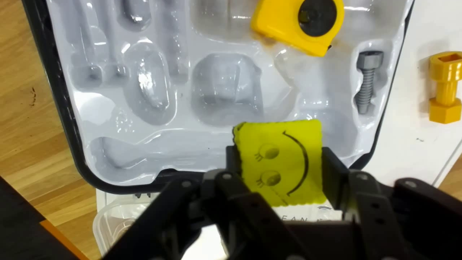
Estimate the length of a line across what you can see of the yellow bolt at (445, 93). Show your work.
Physical size ~ 7.4 cm
Endpoints: (445, 52), (445, 123)
Size in the image = 123 - 52 = 71 px
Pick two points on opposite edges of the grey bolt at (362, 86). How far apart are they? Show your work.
Physical size ~ 4.9 cm
Endpoints: (357, 109), (372, 50)
Size in the image = sqrt((372 - 357)**2 + (109 - 50)**2) = 61 px
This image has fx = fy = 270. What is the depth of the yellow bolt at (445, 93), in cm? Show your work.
Depth = focal length * physical size / size in the image = 270 * 7.4 / 71 = 28.1 cm
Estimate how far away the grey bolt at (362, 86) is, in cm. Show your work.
Depth = focal length * physical size / size in the image = 270 * 4.9 / 61 = 21.7 cm
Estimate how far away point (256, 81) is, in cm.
23.6
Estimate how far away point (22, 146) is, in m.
0.406
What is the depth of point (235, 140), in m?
0.160
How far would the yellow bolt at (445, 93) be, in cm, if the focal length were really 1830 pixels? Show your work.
Depth = focal length * physical size / size in the image = 1830 * 7.4 / 71 = 190.7 cm
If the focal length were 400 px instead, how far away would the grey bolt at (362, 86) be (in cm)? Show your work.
Depth = focal length * physical size / size in the image = 400 * 4.9 / 61 = 32.1 cm
